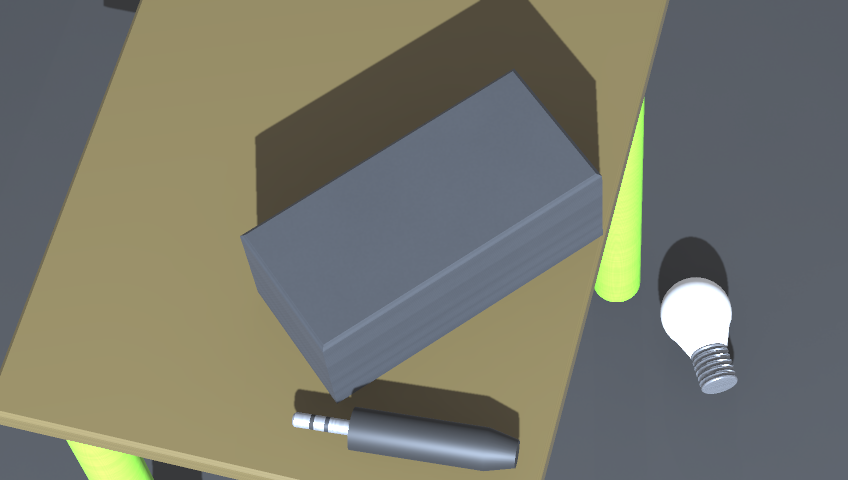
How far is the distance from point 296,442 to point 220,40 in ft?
0.370

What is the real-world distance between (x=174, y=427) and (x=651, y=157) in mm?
267

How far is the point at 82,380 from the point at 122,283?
26mm

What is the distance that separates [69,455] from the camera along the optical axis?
71.9 centimetres

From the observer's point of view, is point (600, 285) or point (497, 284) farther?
point (600, 285)

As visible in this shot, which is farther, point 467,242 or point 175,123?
point 175,123

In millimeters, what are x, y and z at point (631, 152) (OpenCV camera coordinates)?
(59, -25, 644)

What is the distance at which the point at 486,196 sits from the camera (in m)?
0.518

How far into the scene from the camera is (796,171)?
2.447 ft

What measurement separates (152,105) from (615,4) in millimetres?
119

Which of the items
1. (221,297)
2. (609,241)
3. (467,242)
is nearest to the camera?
(467,242)

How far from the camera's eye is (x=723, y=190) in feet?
2.443

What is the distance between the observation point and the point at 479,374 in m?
0.533

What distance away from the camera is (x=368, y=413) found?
520 mm

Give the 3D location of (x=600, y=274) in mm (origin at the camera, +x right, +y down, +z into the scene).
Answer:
(55, 11, 716)

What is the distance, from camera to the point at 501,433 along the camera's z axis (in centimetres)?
51.7

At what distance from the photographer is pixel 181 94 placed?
57.3cm
